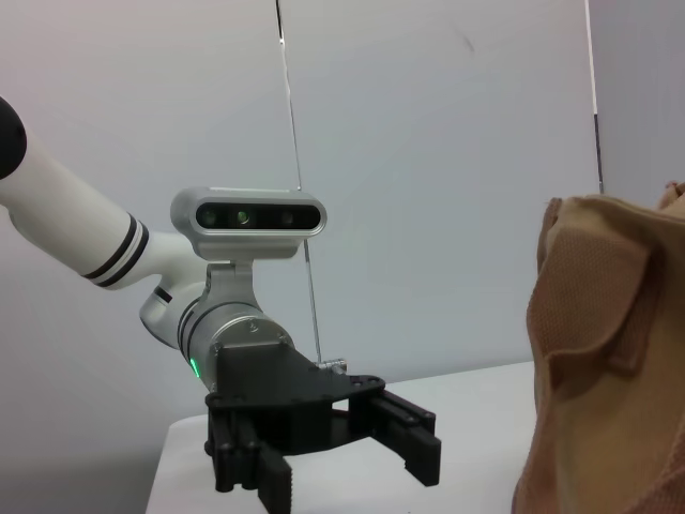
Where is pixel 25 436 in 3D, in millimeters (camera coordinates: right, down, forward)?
(-389, 213, 784)

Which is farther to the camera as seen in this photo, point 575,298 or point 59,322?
point 59,322

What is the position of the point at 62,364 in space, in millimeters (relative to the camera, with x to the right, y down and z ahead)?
(-344, 127, 784)

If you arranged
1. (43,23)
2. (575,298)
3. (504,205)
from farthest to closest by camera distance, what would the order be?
(504,205) → (43,23) → (575,298)

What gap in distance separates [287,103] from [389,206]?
184mm

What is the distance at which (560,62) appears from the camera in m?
0.868

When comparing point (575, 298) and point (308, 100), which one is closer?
point (575, 298)

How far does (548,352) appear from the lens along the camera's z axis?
11.97 inches

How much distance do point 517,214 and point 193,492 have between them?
0.535 m

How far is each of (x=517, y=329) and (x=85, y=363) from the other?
22.08 inches

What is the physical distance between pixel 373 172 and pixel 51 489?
0.557 meters

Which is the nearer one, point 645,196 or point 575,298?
point 575,298

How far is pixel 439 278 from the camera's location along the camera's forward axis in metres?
0.868

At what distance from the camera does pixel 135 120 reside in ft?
2.585

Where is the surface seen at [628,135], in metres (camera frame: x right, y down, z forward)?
(0.359, -0.159, 0.842)

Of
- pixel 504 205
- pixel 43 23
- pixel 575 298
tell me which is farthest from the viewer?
pixel 504 205

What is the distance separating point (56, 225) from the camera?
47.8 centimetres

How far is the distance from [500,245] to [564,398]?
58.9cm

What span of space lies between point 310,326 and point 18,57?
47.1 centimetres

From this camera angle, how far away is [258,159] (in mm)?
816

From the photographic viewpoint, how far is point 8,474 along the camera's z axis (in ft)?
2.577

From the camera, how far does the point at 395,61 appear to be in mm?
831

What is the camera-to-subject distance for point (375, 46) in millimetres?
826
